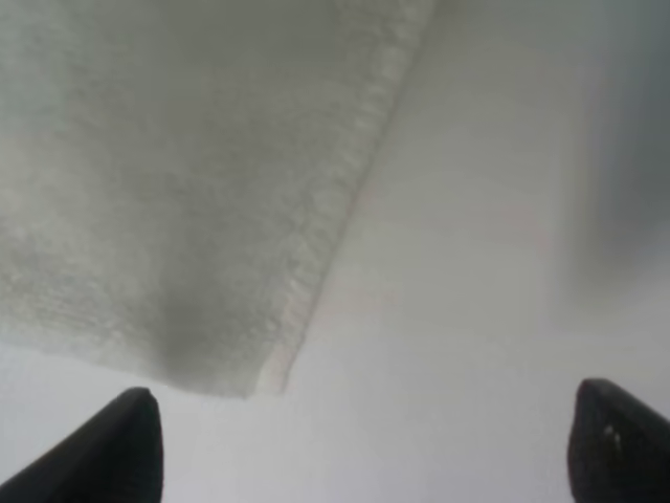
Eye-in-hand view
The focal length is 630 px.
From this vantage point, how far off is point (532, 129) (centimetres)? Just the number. 11.9
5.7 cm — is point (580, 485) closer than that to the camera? No.
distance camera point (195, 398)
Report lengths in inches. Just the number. 5.8
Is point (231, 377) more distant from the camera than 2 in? Yes.
